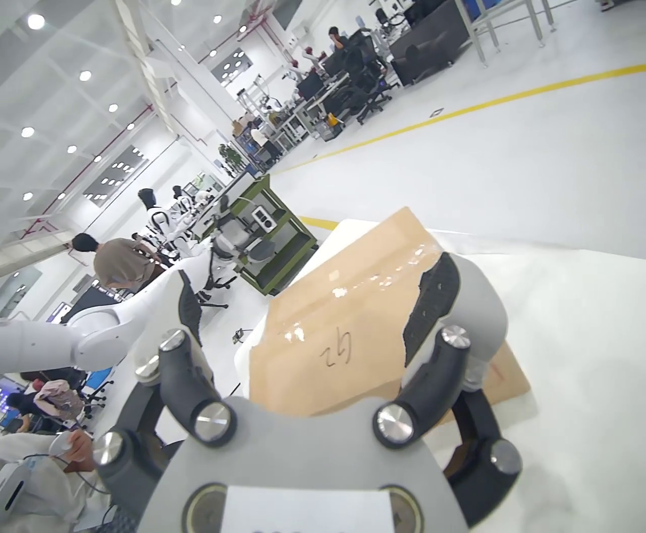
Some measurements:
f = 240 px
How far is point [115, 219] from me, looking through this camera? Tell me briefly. From where the picture was taken, point [115, 219] is about 534.6 centimeters away.
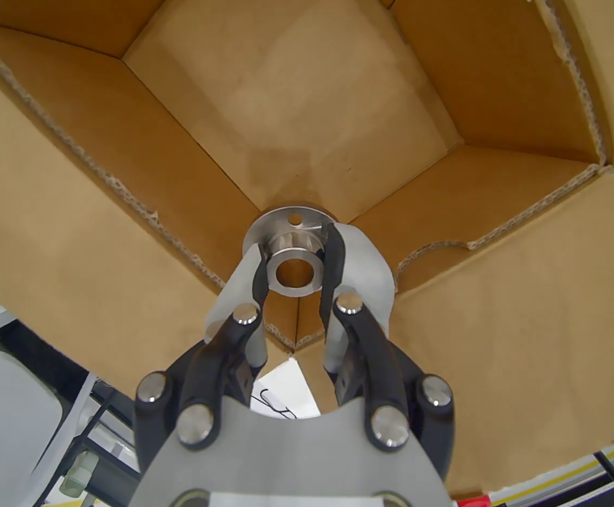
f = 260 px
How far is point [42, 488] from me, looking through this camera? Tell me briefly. From where the picture was taken, point [42, 488] is about 29.4 centimeters away.
